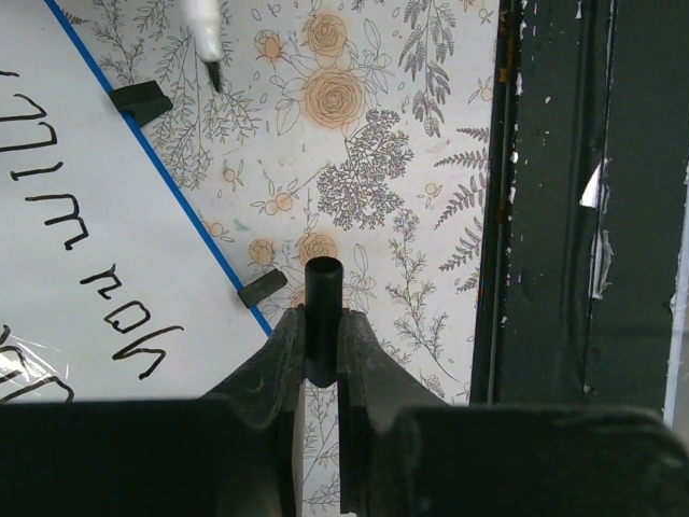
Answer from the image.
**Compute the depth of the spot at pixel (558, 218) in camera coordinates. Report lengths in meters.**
0.324 m

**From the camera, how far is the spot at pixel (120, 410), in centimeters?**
3.3 cm

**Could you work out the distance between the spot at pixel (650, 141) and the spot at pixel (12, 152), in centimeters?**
39.3 cm

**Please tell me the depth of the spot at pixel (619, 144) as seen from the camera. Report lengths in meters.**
0.317 m

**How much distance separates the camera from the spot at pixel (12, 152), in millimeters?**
241 mm

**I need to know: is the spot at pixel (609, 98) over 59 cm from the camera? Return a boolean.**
false

